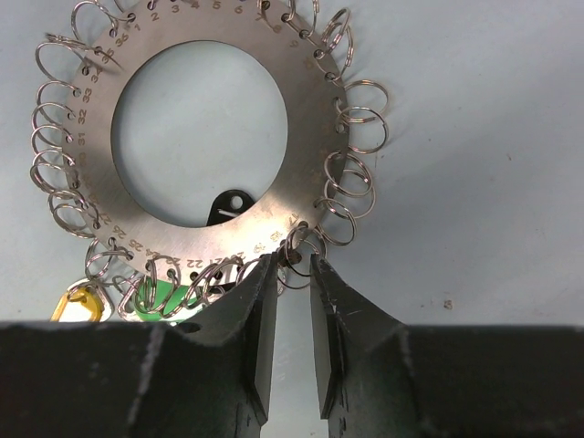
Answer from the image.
Range to the spot at pixel (136, 239)? Roughly 18.2 cm.
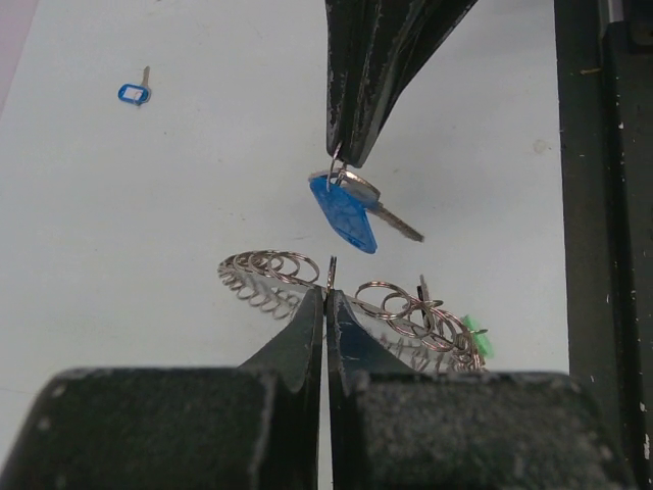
Range to the spot at pixel (286, 80)? Roughly 42.9 cm.
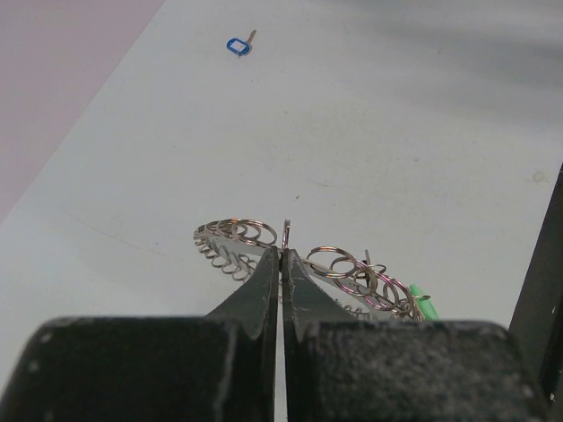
Range to the spot at pixel (181, 140)? Roughly 52.6 cm.
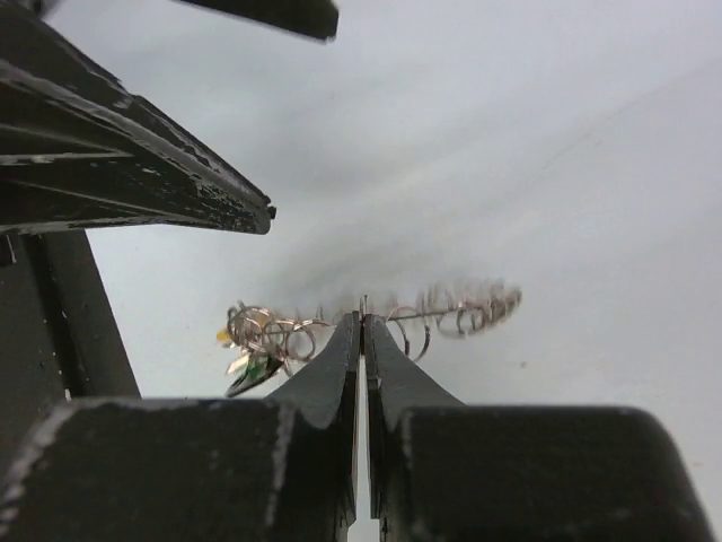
Range to the spot at pixel (212, 127)? Roughly 35.1 cm.
